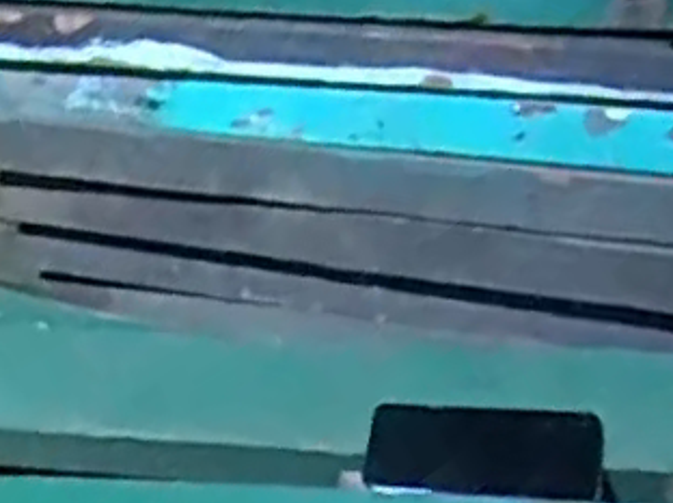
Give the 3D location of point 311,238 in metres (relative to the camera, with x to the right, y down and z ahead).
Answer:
(-0.021, -0.011, 1.034)

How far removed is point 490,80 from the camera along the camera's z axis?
100.2 centimetres

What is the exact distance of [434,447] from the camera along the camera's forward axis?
0.834m

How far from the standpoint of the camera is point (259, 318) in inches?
41.95

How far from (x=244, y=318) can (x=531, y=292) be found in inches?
10.03

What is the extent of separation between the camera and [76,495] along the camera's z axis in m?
0.862

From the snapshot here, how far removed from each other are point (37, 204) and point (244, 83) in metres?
0.235

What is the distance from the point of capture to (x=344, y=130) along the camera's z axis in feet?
3.413

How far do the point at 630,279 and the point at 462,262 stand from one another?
135 millimetres

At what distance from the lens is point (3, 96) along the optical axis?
1100 mm

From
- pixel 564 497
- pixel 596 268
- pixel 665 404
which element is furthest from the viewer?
pixel 596 268

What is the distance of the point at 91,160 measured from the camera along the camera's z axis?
107.1cm

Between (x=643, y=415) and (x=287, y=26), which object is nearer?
(x=643, y=415)

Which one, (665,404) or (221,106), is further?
(221,106)

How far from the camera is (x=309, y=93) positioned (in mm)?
1036

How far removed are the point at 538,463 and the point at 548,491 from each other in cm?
2.0

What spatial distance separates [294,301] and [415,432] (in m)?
0.251

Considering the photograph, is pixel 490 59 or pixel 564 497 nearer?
pixel 564 497

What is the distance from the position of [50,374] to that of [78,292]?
0.684ft

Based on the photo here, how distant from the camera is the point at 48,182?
1.096 meters

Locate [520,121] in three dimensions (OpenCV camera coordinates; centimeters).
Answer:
(15.3, -10.7, 100.2)

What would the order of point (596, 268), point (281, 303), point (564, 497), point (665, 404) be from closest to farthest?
point (564, 497)
point (665, 404)
point (596, 268)
point (281, 303)

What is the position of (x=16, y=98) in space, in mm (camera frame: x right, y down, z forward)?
(-302, -144, 1125)
